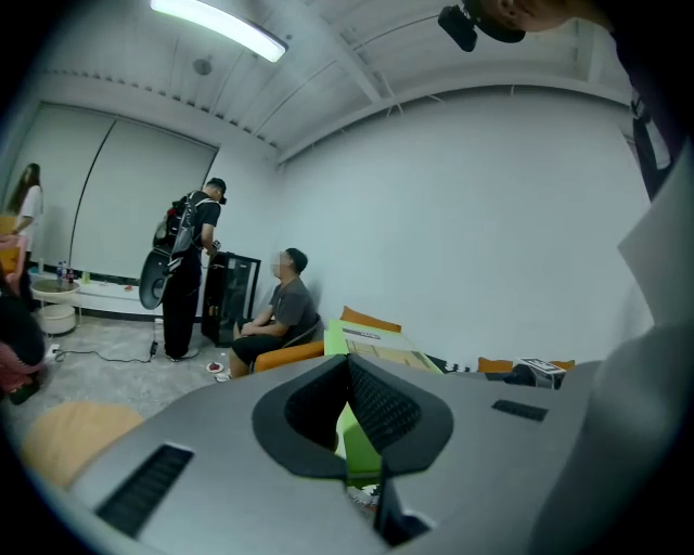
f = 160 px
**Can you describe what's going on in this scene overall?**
This is a wide fisheye view of a white-walled room with a concrete-looking floor, a bright ceiling light and large blinds along one side. A man in dark clothes with a backpack stands near a black cabinet, facing a man seated nearby, while other people are partly visible at the left edge and top right. A grey gripper-like device with a black opening fills the foreground, with a green box just beyond it.

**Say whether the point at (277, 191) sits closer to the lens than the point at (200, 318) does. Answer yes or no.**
no

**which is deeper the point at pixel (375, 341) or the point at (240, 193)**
My answer is the point at (240, 193).

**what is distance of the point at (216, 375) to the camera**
3.6 feet, roughly.

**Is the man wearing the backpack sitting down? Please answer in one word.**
No

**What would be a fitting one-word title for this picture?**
Gathering

